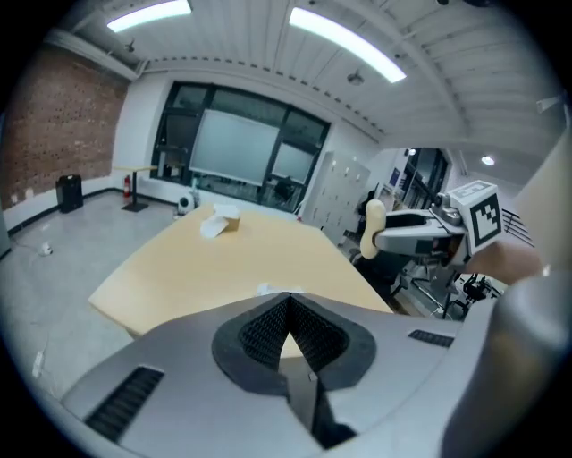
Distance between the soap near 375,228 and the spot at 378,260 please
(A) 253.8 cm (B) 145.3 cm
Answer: B
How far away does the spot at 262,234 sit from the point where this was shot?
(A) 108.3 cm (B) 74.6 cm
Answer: B
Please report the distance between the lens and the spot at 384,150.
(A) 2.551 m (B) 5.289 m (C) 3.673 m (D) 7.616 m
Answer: A
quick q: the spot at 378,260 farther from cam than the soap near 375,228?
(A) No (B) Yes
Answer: B
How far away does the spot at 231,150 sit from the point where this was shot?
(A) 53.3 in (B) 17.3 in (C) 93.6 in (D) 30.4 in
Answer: C
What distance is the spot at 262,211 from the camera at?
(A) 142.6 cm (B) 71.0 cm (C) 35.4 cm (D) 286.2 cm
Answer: D
